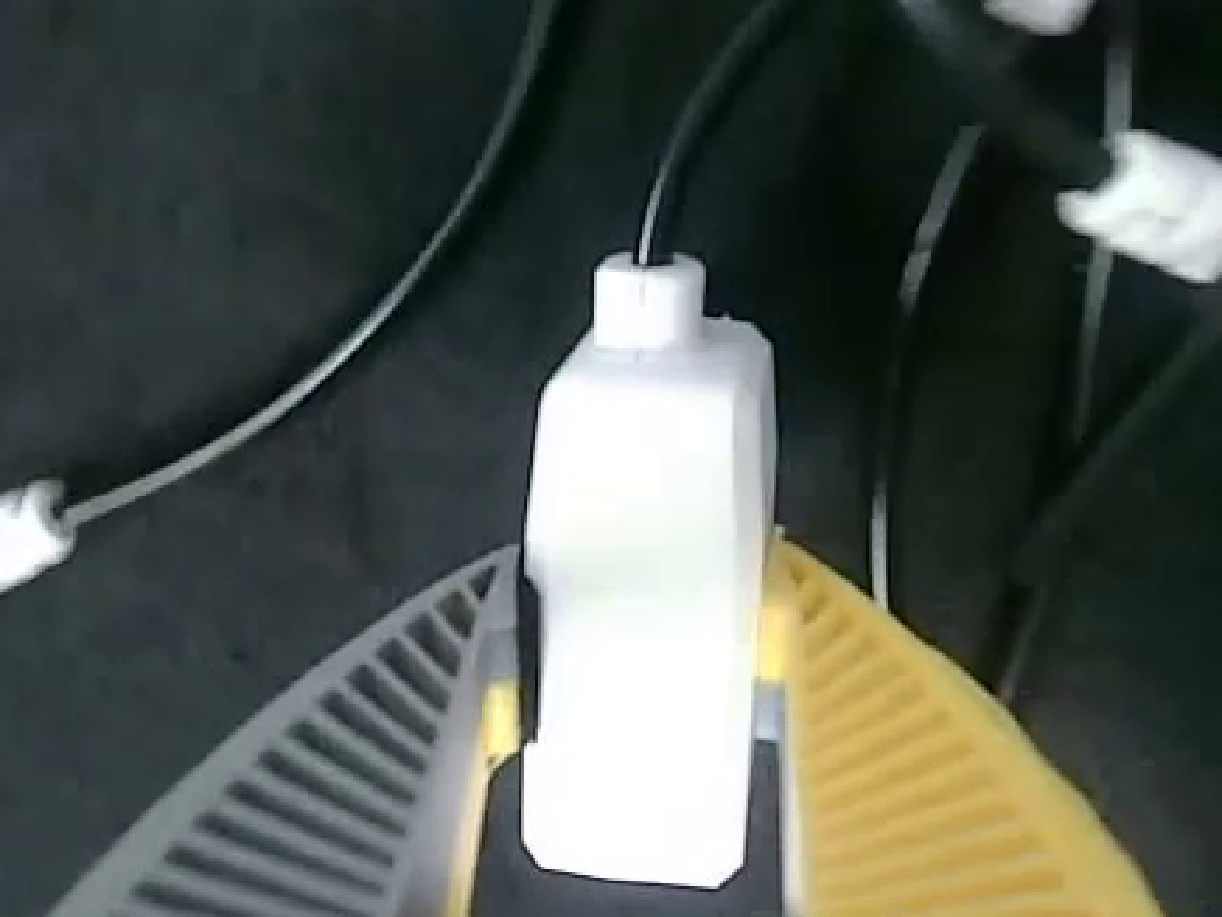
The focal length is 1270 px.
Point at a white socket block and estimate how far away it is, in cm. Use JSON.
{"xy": [651, 469], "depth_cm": 10.9}
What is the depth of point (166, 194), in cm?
14.4
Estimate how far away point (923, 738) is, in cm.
9.7
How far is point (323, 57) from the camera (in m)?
0.137
